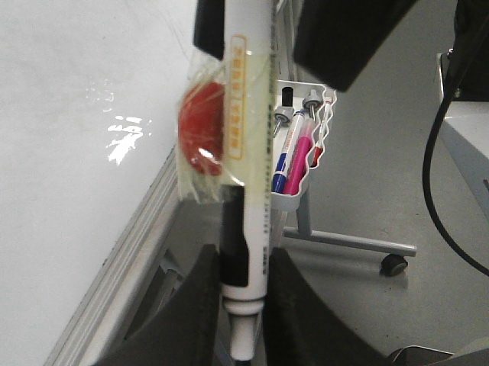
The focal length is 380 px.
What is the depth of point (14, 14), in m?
0.197
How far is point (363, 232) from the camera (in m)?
1.152
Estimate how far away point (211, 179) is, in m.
0.110
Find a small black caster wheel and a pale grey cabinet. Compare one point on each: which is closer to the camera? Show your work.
Small black caster wheel: at (393, 264), depth ~ 105.1 cm
Pale grey cabinet: at (467, 146), depth ~ 34.0 cm
Comparison: 34.0 < 105.1
Closer to the camera: pale grey cabinet
